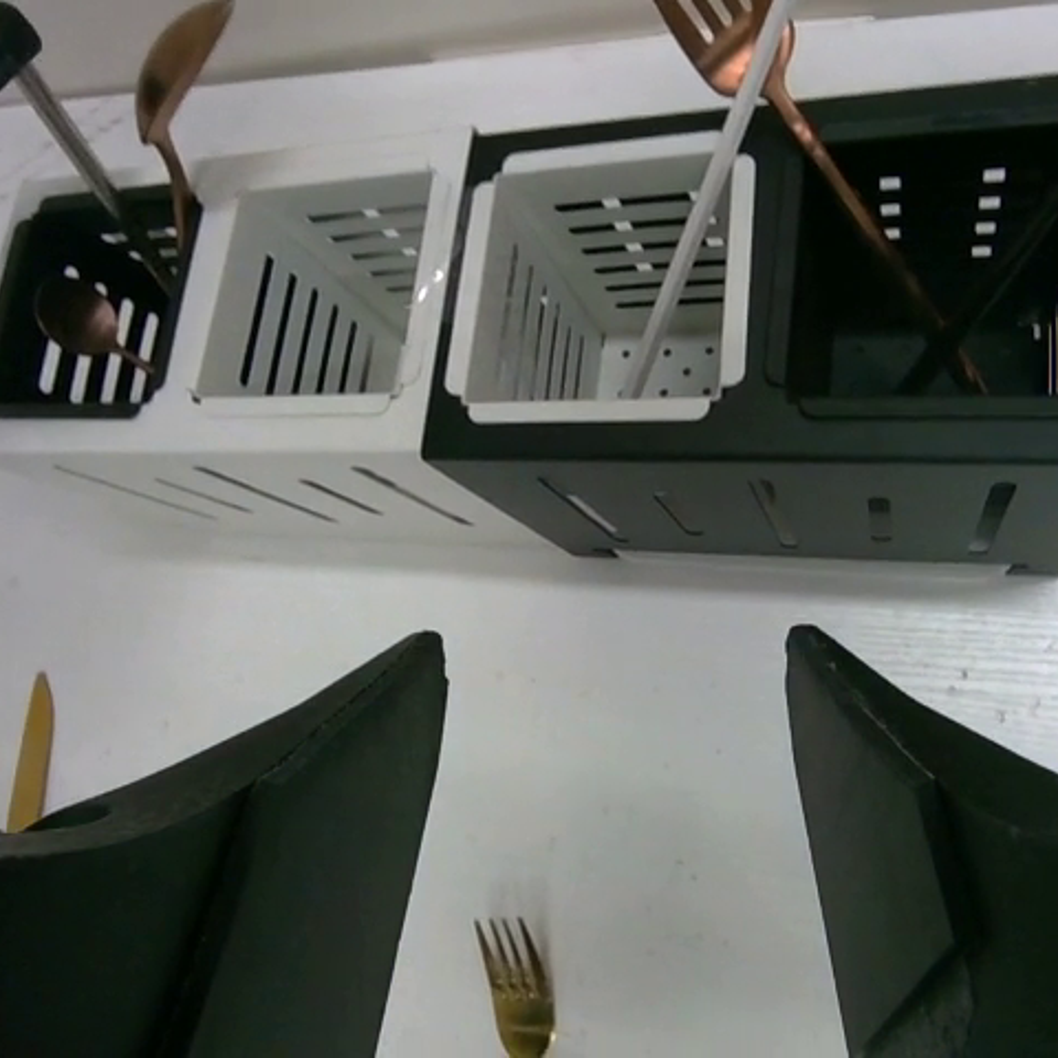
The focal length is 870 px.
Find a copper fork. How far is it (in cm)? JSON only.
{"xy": [735, 40], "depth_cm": 22.3}
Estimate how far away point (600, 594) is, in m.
0.360
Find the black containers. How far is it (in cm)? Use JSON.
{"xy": [818, 472], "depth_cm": 22.3}
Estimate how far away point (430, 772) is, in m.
0.137
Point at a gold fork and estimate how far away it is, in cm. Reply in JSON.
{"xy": [514, 992], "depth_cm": 32.9}
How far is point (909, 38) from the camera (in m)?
0.384
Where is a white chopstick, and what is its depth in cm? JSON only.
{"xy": [704, 208], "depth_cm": 24.6}
